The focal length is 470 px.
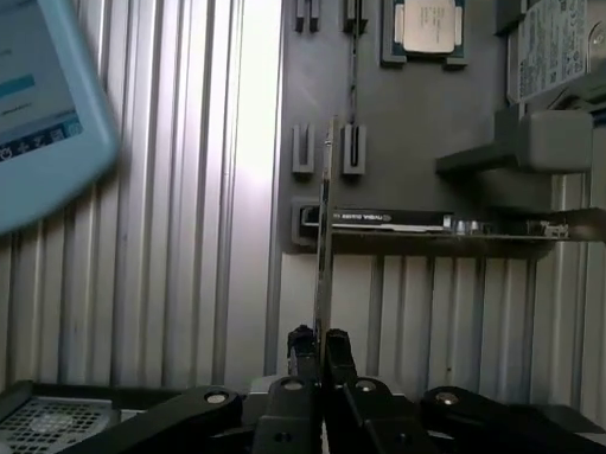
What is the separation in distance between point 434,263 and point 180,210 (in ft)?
0.650

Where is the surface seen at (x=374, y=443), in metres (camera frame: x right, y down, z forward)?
(0.013, 0.039, 0.085)

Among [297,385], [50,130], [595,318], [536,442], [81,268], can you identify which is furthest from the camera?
[595,318]

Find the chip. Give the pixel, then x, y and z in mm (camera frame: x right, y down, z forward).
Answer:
[428, 25], at (91, -147, 337)

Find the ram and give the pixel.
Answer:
(323, 241)

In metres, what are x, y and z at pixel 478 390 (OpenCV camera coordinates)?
(0.134, 0.125, 0.367)

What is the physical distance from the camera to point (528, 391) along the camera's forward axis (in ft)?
1.210

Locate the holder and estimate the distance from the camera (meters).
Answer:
(412, 112), 0.352 meters

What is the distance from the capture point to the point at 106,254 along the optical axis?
34.8 centimetres

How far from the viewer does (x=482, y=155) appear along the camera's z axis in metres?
0.274

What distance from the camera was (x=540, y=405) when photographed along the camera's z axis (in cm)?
36.1

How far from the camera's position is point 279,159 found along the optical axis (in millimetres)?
354

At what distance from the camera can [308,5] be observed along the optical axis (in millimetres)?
335

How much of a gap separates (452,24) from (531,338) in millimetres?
245

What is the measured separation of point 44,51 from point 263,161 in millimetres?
170

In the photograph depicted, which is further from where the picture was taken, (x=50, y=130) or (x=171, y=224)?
(x=171, y=224)

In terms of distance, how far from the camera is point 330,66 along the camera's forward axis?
348mm

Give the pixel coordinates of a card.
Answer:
(447, 227)

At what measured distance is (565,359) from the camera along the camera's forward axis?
370 mm

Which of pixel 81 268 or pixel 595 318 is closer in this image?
pixel 81 268

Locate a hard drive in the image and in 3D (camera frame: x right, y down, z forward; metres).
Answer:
[578, 27], at (0.156, -0.113, 0.266)

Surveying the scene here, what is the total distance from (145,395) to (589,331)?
341 millimetres
